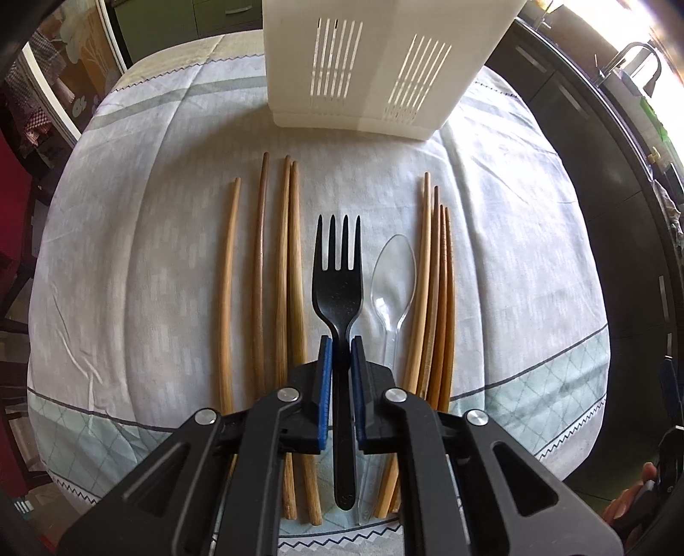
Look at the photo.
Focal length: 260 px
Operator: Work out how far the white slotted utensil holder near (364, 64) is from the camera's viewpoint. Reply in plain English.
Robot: The distance between the lens and the white slotted utensil holder near (364, 64) is 4.6 inches.
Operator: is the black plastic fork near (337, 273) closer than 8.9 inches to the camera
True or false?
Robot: True.
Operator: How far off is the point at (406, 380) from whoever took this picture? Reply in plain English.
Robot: Seen from the camera, the point at (406, 380) lies at a depth of 5.5 inches.
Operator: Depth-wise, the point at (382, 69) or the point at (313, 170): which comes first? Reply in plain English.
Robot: Of the two, the point at (382, 69) and the point at (313, 170), the one nearest the camera is the point at (382, 69).
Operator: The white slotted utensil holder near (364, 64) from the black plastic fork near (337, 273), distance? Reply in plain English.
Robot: The distance of the white slotted utensil holder near (364, 64) from the black plastic fork near (337, 273) is about 5.0 inches.
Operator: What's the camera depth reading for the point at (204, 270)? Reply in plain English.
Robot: Relative to the camera, the point at (204, 270) sits at a depth of 5.5 inches.
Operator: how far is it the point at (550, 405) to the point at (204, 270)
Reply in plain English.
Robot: The point at (204, 270) lies at a distance from the point at (550, 405) of about 11.1 inches.
